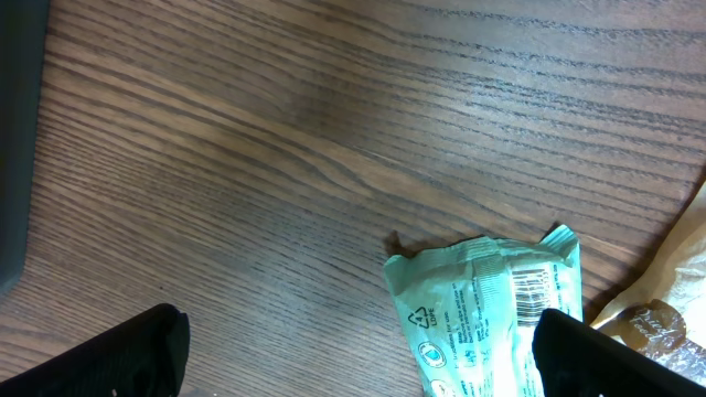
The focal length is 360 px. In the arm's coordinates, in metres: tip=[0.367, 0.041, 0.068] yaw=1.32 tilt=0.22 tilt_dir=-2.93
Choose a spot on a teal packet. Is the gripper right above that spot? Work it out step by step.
Teal packet: pixel (474, 290)
Going straight down, the gripper lands at: (367, 231)
Gap right in the picture ≈ 0.045 m
Gap up in the picture ≈ -0.016 m
Picture right, in the arm's axes = (cos(yaw), sin(yaw)) = (cos(1.32), sin(1.32)) = (0.248, 0.969)
Picture up, in the arm's axes = (-sin(yaw), cos(yaw)) = (-0.969, 0.248)
Move = gap right × picture right + gap up × picture up = 0.045 × (0.248, 0.969) + (-0.016) × (-0.969, 0.248) = (0.027, 0.040) m
Goal = tip + move = (0.367, 0.041) + (0.027, 0.040) = (0.394, 0.081) m
Length of the move = √(0.027² + 0.040²) = 0.048 m
Lined up (within 0.02 m)? 0.048 ≥ 0.02, so no
